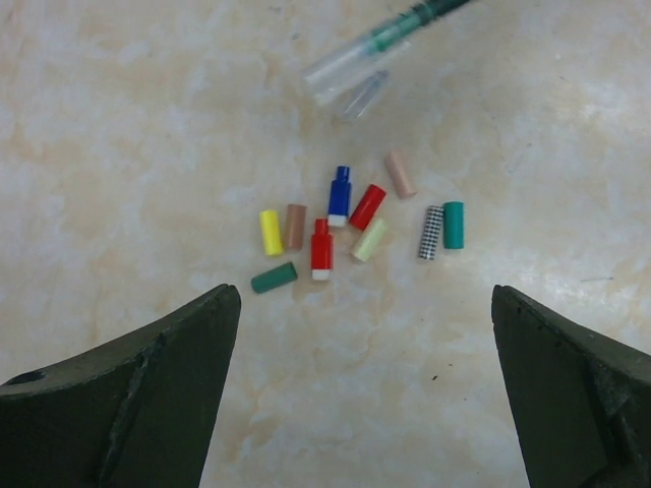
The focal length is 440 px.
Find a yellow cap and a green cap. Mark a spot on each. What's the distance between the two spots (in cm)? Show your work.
Yellow cap: pixel (272, 236), depth ≈ 29.6 cm
Green cap: pixel (280, 275), depth ≈ 29.6 cm
Difference in the image plane ≈ 2.7 cm
Depth difference = 29.6 − 29.6 = 0.0 cm
Total distance = √(difference in the image plane² + depth difference²) = √(2.7² + 0.0²) = 2.7 cm
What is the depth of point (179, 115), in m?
0.32
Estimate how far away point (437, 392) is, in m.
0.29
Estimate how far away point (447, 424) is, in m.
0.29
